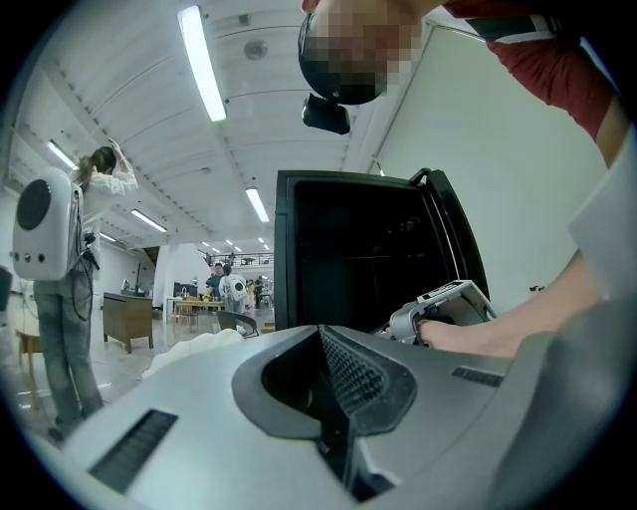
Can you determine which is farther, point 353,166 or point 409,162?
point 353,166

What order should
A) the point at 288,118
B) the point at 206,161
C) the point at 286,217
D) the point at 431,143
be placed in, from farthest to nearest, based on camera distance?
the point at 206,161 → the point at 288,118 → the point at 431,143 → the point at 286,217

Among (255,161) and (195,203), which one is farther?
(195,203)

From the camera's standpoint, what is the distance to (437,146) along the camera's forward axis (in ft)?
3.210

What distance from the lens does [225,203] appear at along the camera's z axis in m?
3.802

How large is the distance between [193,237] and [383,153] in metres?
5.941

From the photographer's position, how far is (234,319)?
1.848m

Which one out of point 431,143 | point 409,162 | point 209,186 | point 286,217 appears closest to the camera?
point 286,217

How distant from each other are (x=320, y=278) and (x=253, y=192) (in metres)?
3.547

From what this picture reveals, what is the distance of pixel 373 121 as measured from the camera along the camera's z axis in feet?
5.192

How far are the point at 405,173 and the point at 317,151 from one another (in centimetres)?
173.0

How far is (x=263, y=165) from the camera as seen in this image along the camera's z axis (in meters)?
2.709

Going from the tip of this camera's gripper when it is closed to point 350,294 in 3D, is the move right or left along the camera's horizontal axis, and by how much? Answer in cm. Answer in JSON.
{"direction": "right", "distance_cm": 12.5}

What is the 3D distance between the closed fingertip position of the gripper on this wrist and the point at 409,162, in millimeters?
1980

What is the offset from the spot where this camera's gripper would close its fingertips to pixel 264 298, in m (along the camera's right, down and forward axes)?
(-1.619, 1.381, 4.267)

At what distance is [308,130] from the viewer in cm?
203.3

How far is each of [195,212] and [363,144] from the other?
492.7 cm

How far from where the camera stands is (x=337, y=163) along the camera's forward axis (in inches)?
112.69

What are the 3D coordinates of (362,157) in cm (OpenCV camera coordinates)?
(80.2, -163.5, 230.9)

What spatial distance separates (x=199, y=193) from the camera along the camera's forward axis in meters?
3.119

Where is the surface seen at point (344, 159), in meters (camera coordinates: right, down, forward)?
(0.560, -1.828, 2.692)

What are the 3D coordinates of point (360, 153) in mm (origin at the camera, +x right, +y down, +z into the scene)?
(742, -1649, 2218)

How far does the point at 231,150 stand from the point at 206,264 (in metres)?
3.984

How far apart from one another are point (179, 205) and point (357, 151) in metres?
4.822

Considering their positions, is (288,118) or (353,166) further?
(353,166)

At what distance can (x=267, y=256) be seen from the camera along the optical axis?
4.813 metres

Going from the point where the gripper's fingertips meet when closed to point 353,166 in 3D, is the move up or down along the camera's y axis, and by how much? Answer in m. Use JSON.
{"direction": "up", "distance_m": 1.639}
